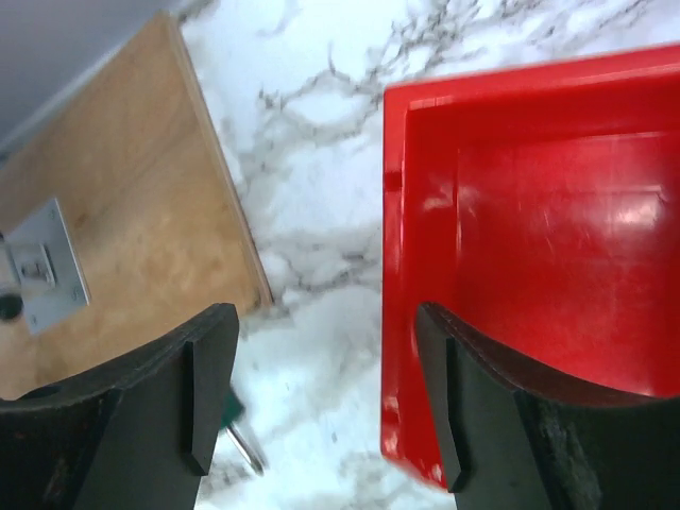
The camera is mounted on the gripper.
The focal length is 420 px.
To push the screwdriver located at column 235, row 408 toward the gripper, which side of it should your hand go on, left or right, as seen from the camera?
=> Left
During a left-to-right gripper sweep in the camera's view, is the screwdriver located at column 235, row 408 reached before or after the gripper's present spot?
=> Before
